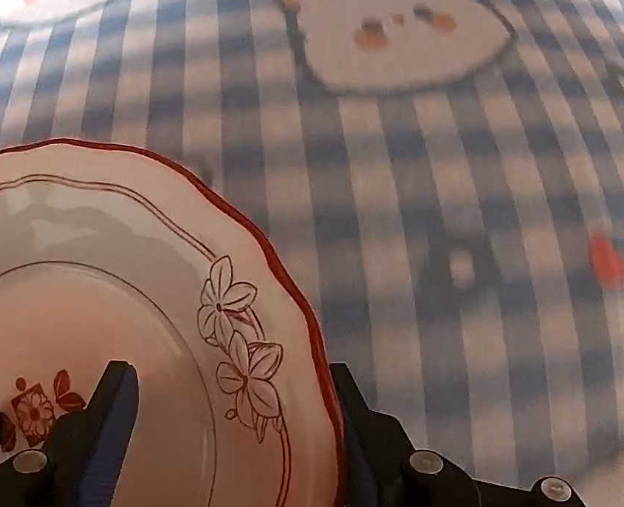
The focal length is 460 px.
Question: What's the z-distance of the blue-and-white cloth @ column 450, row 212 from the camera, in meters? No need to be exact.
Answer: about 0.15 m

Question: Estimate how far the blue-and-white cloth @ column 450, row 212 lies from the plate @ column 52, row 256 in the physical scene. I need it in meters. No need to be exact.
Answer: about 0.13 m

Question: what's the real distance point column 391, row 437 to point column 122, row 171
I need it in meters. No need to be exact.
Answer: about 0.09 m

Question: Would you say point column 391, row 437 or point column 580, row 472 is farther from the camera?
Answer: point column 580, row 472

Question: does the plate @ column 52, row 256 sit further than 0.26 m away from the lens
Answer: no

Question: Can you tell if point column 470, row 259 is more than 0.32 m away from the camera?
Answer: no

Question: How far from the camera would you say point column 441, row 395 is, in meters? No need to be exact.
Answer: about 0.13 m

